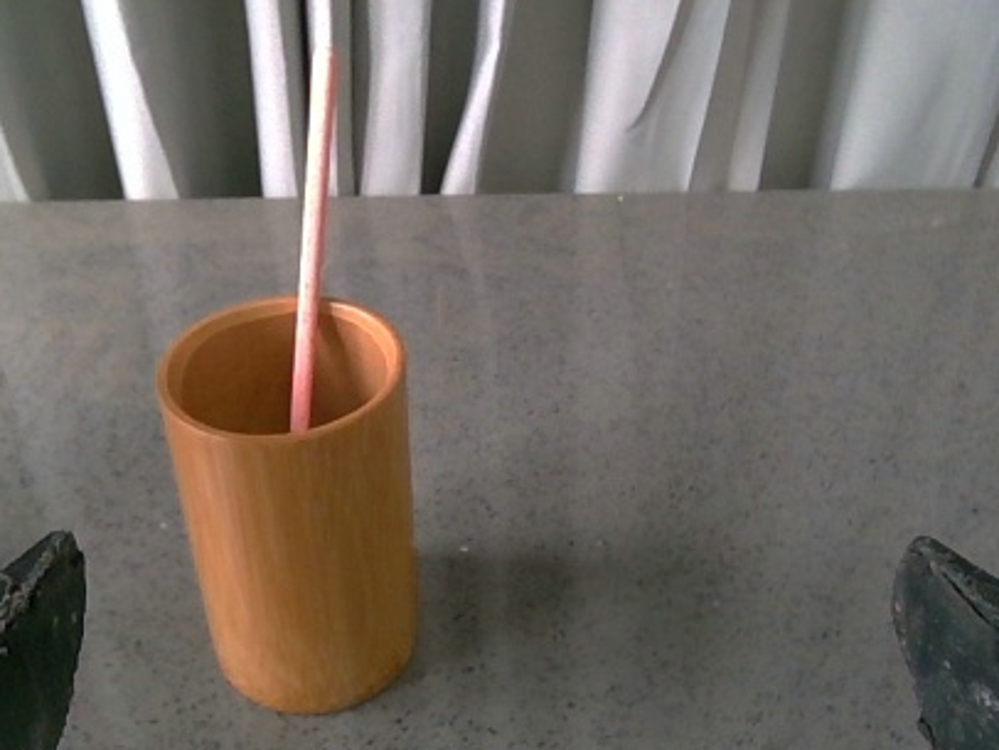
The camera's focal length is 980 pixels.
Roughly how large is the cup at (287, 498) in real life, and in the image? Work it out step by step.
Actual span ≈ 14.8 cm
Endpoints: (277, 298), (299, 710)
Span in pixels = √((299 − 277)² + (710 − 298)²) = 413 px
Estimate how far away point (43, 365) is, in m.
0.546
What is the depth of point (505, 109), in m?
0.687
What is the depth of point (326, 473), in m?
0.295
